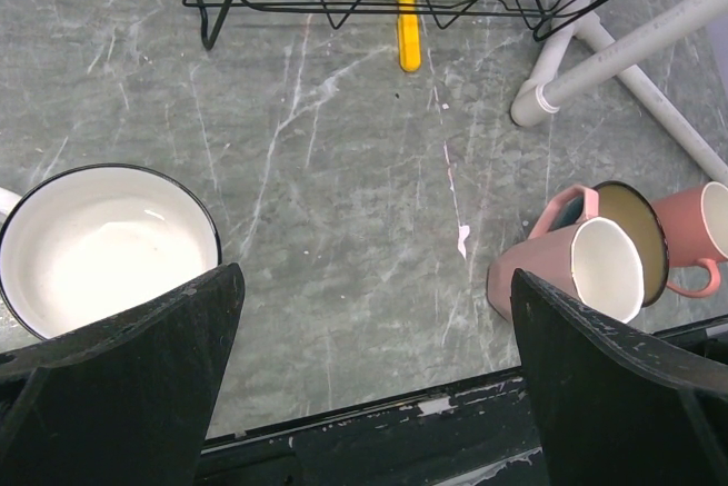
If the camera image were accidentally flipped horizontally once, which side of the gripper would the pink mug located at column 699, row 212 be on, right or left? left
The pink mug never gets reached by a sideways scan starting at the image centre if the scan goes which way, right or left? left
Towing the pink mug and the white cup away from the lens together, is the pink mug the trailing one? no
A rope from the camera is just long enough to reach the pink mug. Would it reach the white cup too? yes
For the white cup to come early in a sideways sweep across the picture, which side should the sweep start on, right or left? left
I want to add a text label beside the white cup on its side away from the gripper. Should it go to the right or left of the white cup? left
